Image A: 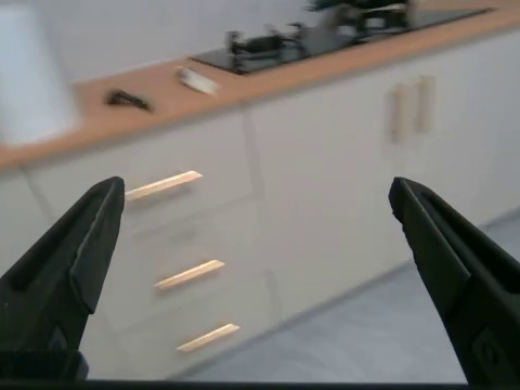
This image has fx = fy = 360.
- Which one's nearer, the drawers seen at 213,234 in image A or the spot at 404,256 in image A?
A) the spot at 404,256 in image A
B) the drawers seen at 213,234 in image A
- B)
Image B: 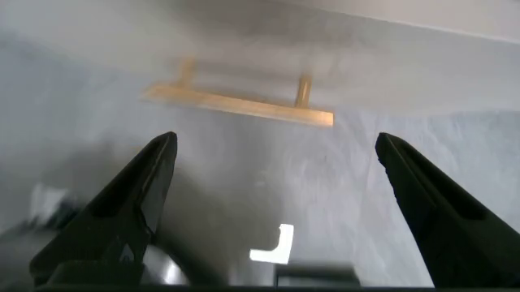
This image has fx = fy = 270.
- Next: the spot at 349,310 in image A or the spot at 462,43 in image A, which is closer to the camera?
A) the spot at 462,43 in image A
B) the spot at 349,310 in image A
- A)
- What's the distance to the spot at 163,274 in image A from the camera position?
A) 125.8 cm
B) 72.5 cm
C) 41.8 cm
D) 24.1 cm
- B)
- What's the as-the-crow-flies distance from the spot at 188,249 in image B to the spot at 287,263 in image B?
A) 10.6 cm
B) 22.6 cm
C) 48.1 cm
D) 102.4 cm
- A)
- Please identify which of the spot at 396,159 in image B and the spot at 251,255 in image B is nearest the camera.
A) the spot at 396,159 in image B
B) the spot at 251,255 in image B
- A)
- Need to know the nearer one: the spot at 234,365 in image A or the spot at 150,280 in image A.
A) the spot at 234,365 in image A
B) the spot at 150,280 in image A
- B)
